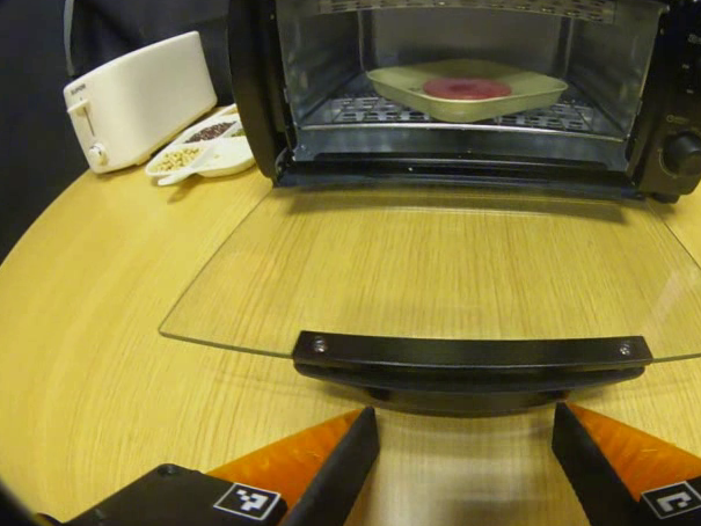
I'm wondering how far point (x=431, y=132) is from point (x=408, y=400). [mm] 210 millimetres
Need depth of point (x=538, y=457) from the camera. [mm] 122 millimetres
Which one is closer up, point (x=537, y=229) or point (x=408, y=400)? Point (x=408, y=400)
distance from camera to point (x=190, y=153), in mm? 382 millimetres
what depth is point (x=543, y=451) at
[mm] 123 millimetres
